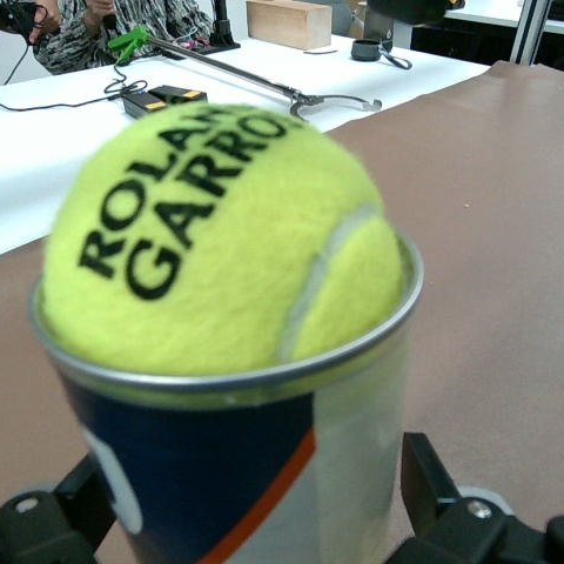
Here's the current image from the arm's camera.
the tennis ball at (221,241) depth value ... 8.2 cm
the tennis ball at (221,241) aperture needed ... 7.2 cm
